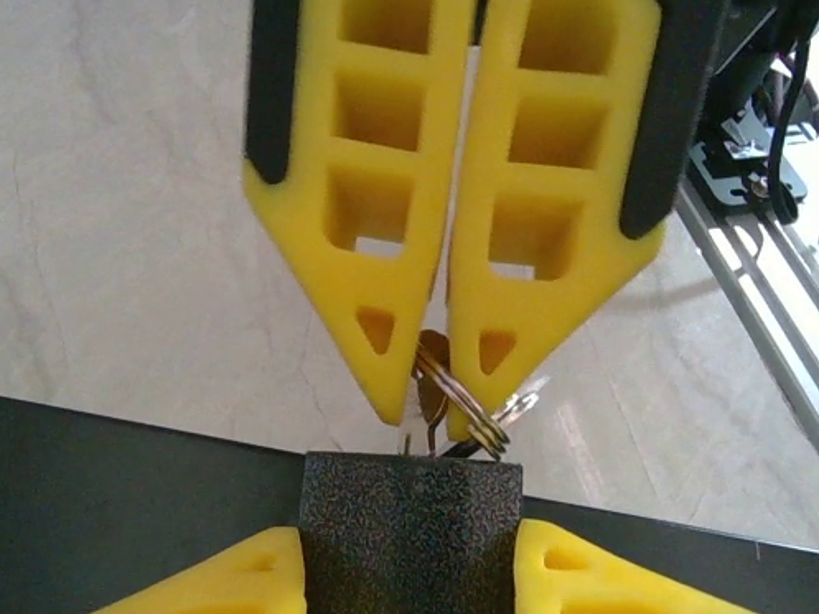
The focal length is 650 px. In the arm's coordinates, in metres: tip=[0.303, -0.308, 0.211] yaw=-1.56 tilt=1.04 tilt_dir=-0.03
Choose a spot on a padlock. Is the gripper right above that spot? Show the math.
Padlock: pixel (411, 544)
Going straight down, the gripper lands at: (411, 567)
Gap right in the picture ~ -0.001 m
Gap up in the picture ~ 0.001 m
Picture right, in the arm's axes = (cos(yaw), sin(yaw)) = (cos(-1.56), sin(-1.56)) = (0.011, -1.000)
Picture up, in the arm's axes = (-sin(yaw), cos(yaw)) = (1.000, 0.011)
Move = gap right * picture right + gap up * picture up = -0.001 * (0.011, -1.000) + 0.001 * (1.000, 0.011) = (0.001, 0.001) m
Target = tip + move = (0.303, -0.308) + (0.001, 0.001) = (0.304, -0.307) m
Length of the move = sqrt(0.001**2 + 0.001**2) = 0.001 m
Lined up (within 0.02 m)? 0.001 < 0.02, so yes
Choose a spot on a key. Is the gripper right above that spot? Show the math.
Key: pixel (430, 400)
Going straight down, the gripper lands at: (411, 567)
Gap right in the picture ~ 0.001 m
Gap up in the picture ~ 0.018 m
Picture right, in the arm's axes = (cos(yaw), sin(yaw)) = (cos(-1.56), sin(-1.56)) = (0.011, -1.000)
Picture up, in the arm's axes = (-sin(yaw), cos(yaw)) = (1.000, 0.011)
Move = gap right * picture right + gap up * picture up = 0.001 * (0.011, -1.000) + 0.018 * (1.000, 0.011) = (0.018, -0.001) m
Target = tip + move = (0.303, -0.308) + (0.018, -0.001) = (0.321, -0.309) m
Length of the move = sqrt(0.018**2 + (-0.001)**2) = 0.018 m
Lined up (within 0.02 m)? 0.018 < 0.02, so yes
